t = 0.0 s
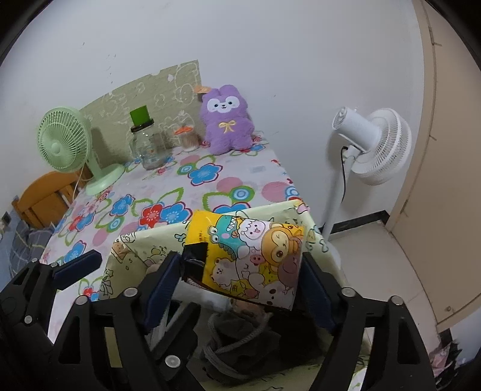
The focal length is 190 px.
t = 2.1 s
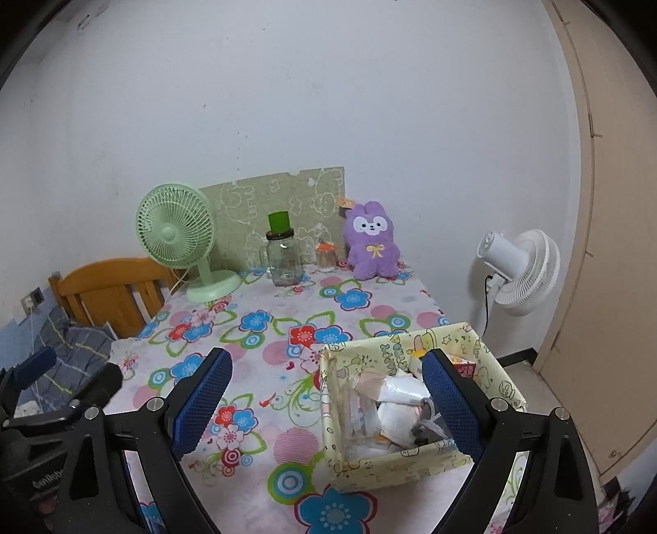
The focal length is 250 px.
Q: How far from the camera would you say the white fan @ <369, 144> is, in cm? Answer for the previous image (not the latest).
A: 46.1 centimeters.
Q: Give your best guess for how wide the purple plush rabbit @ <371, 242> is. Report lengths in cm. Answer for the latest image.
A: 12.5 centimeters.
